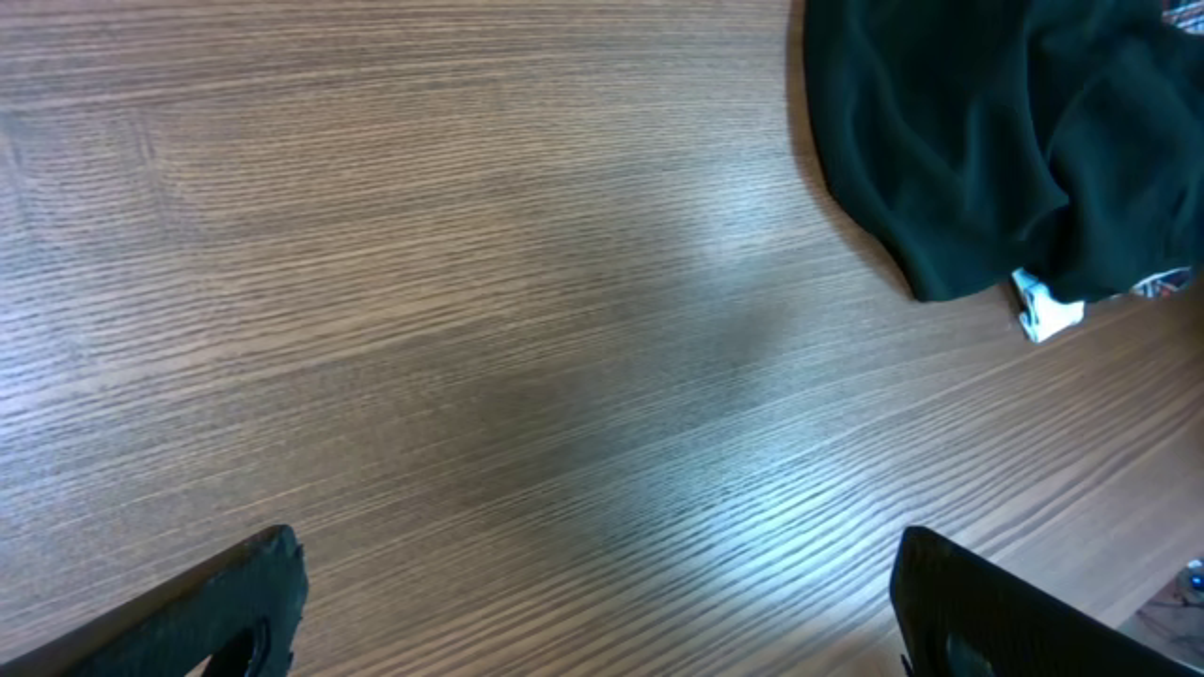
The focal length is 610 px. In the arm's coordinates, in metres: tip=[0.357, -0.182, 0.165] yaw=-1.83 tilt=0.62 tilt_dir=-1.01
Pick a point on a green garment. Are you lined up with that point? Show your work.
Green garment: at (1009, 110)
Where the gripper would land, going straight down: (410, 411)
Offset right in the image ≈ 0.286 m
Offset up in the image ≈ 0.153 m
Image right, in the arm's axes = (cos(yaw), sin(yaw)) = (cos(-1.83), sin(-1.83)) = (-0.256, -0.967)
Image up, in the arm's axes = (-sin(yaw), cos(yaw)) = (0.967, -0.256)
Move = offset right · image right + offset up · image up = 0.286 · (-0.256, -0.967) + 0.153 · (0.967, -0.256) = (0.075, -0.316) m
Target = tip + move = (0.357, -0.182) + (0.075, -0.316) = (0.432, -0.498) m
Length of the move = √(0.075² + (-0.316)²) = 0.325 m
Lined up (within 0.02 m)? 0.325 ≥ 0.02, so no
